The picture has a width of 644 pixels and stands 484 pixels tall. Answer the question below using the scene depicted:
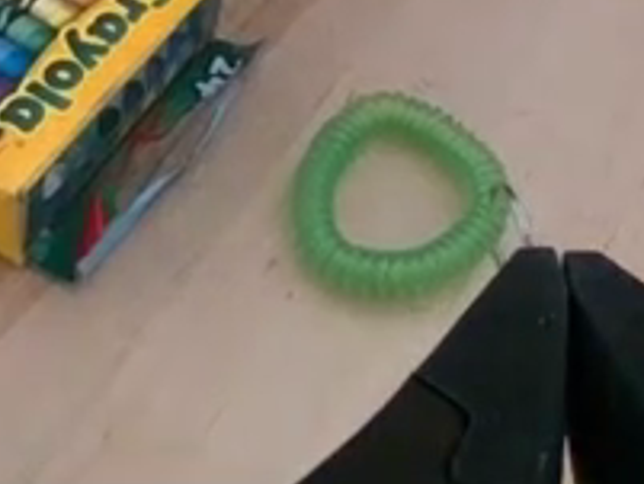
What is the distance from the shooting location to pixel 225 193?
23.2cm

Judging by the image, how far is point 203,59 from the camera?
240mm

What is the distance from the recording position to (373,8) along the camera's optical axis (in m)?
0.267

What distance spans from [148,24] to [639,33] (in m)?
0.139

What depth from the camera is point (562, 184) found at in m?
0.248

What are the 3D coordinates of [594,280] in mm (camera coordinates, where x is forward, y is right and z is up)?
(94, 25, -4)

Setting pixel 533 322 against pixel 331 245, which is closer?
pixel 533 322

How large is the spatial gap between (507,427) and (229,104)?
0.604 ft

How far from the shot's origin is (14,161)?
7.79 inches

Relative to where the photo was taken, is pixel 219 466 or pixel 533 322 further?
pixel 219 466

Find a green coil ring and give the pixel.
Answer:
(395, 193)

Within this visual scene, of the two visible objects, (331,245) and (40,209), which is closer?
(40,209)

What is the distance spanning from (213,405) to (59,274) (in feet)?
0.133

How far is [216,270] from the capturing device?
8.74 inches

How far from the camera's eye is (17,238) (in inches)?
8.10

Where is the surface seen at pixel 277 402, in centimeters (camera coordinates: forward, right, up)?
(21.0, -0.8, -3.1)

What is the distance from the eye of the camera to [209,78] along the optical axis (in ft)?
0.795

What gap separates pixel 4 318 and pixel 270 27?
0.095 m
